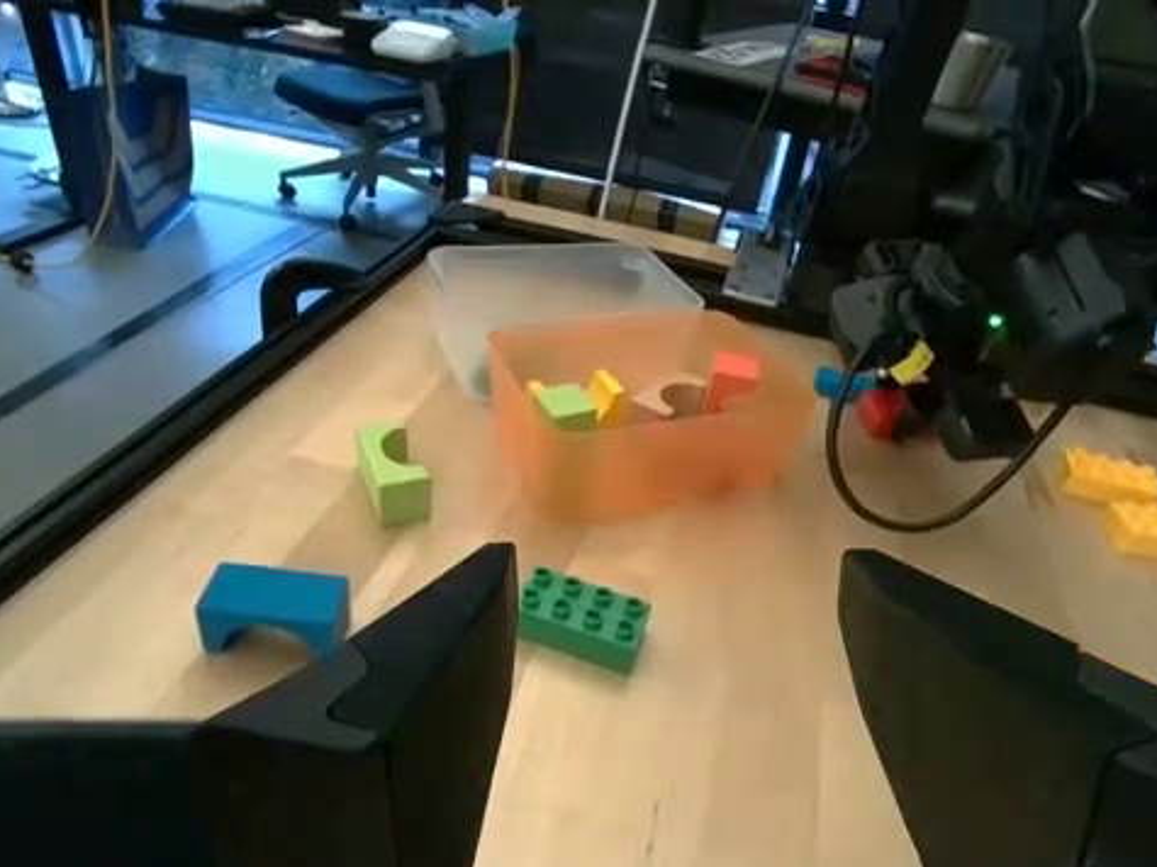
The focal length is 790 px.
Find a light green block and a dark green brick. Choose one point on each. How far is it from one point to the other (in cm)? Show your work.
Light green block: pixel (398, 483), depth: about 43.5 cm
Dark green brick: pixel (583, 619), depth: about 38.1 cm
Offset in the image plane: about 12.0 cm
Depth offset = 43.5 - 38.1 = 5.4 cm
Straight-line distance = sqrt(offset in the image plane^2 + depth offset^2) = sqrt(12.0^2 + 5.4^2) = 13.2 cm
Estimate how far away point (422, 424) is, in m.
0.530
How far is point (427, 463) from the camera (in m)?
0.499
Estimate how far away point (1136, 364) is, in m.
0.395
